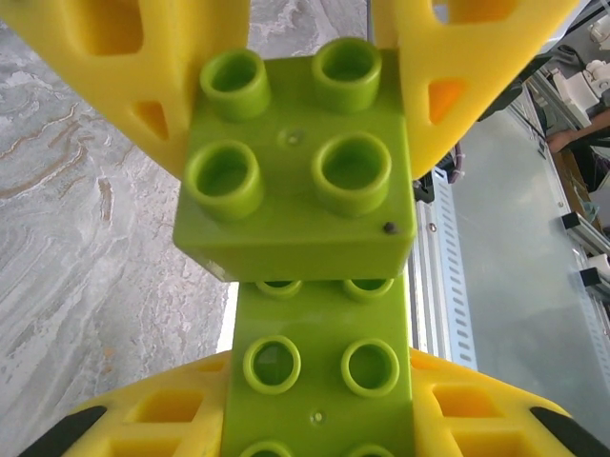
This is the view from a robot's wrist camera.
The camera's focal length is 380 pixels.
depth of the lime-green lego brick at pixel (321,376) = 6 cm.
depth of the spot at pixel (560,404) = 42 cm.
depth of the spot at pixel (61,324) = 16 cm.
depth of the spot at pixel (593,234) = 73 cm.
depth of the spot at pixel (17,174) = 17 cm.
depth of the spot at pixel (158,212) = 21 cm.
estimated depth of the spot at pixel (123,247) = 19 cm.
